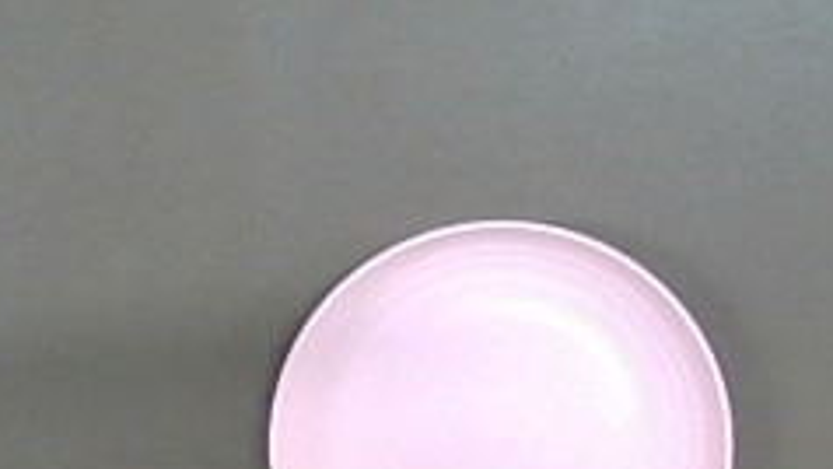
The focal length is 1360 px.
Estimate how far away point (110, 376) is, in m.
0.598
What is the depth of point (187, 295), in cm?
59.2
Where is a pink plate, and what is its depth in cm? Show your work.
Pixel: (502, 449)
Edges: (267, 448), (733, 448)
Apparent size = 733 - 267 = 466 px
True size ≈ 19.9 cm
Distance from the camera = focal length · true size / apparent size = 1360 · 19.9 / 466 = 58.1 cm
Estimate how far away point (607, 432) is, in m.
0.590
